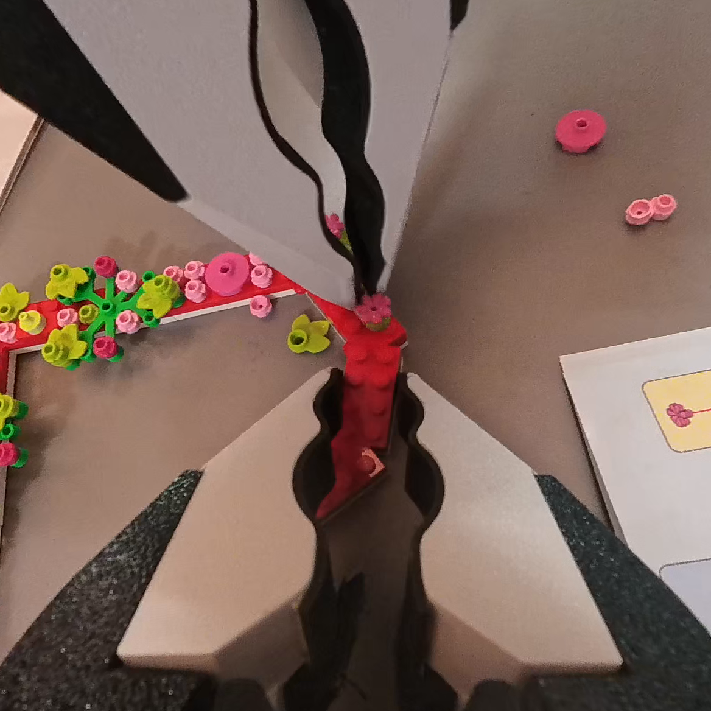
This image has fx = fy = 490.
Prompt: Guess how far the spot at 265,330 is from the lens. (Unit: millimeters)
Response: The spot at 265,330 sits about 175 mm away.

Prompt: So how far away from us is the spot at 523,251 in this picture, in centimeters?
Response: 16.9 cm from the camera.

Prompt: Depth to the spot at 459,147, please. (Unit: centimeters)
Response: It's 19.3 cm away.

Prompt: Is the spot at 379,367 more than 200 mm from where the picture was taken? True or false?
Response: False.

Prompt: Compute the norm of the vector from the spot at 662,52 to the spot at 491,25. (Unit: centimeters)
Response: Roughly 6.4 cm.

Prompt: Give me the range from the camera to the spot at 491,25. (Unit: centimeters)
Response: Around 21.6 cm.

